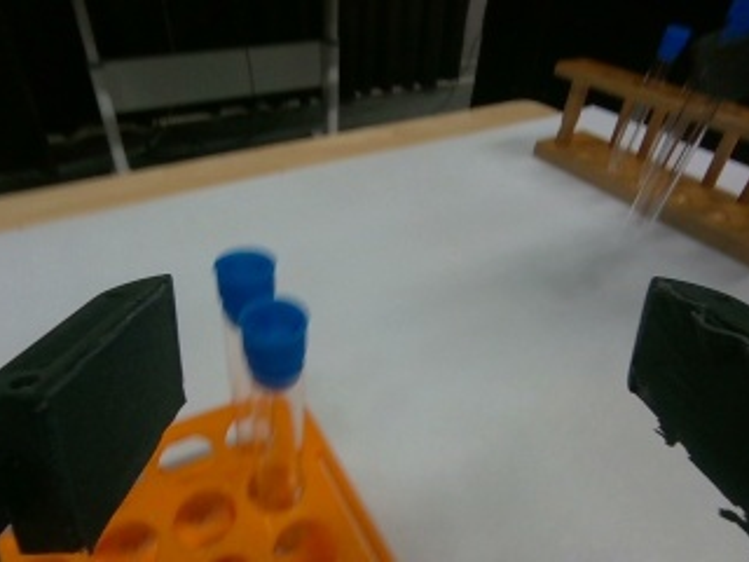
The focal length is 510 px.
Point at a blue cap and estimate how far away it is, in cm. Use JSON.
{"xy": [272, 319], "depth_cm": 12.3}
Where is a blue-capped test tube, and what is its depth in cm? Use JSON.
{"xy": [246, 265], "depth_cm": 13.8}
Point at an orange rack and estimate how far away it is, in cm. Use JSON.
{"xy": [188, 518], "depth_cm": 15.4}
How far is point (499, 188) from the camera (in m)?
0.431
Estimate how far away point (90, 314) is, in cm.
7.9
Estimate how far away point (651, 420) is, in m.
0.246
